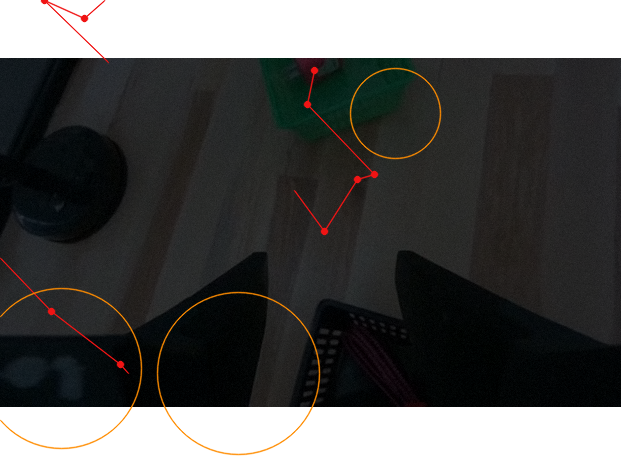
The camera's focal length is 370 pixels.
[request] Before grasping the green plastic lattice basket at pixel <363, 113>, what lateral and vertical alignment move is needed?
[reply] Right 4.2 centimetres, up 2.0 centimetres.
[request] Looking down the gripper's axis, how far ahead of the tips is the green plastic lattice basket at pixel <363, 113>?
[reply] Roughly 22.8 centimetres.
